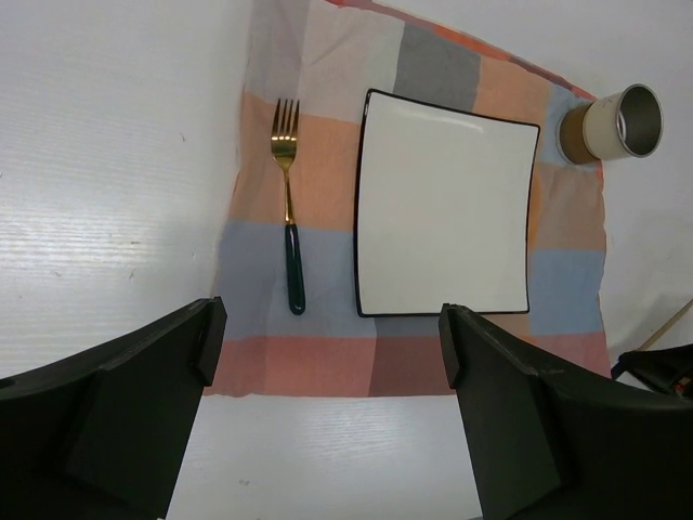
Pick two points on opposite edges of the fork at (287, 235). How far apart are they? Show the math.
Real size ≈ 18.0 cm
Opposite edges: (284, 100), (290, 310)
Size in the image = sqrt((290 - 284)^2 + (310 - 100)^2) = 210 px
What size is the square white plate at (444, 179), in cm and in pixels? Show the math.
Real size ≈ 21.0 cm
Opposite edges: (438, 313), (450, 109)
Size in the image = sqrt((450 - 438)^2 + (313 - 109)^2) = 204 px
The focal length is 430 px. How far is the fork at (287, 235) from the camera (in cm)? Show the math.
Distance = focal length * real size / size in the image = 430 * 18.0 / 210 = 36.9 cm
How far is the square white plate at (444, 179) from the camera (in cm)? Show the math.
Distance = focal length * real size / size in the image = 430 * 21.0 / 204 = 44.3 cm
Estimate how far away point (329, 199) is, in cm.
38.8
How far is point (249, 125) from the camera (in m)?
0.340
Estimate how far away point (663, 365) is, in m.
0.487
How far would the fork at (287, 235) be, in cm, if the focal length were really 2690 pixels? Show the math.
Distance = focal length * real size / size in the image = 2690 * 18.0 / 210 = 230.6 cm
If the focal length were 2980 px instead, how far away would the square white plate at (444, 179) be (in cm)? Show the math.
Distance = focal length * real size / size in the image = 2980 * 21.0 / 204 = 306.8 cm
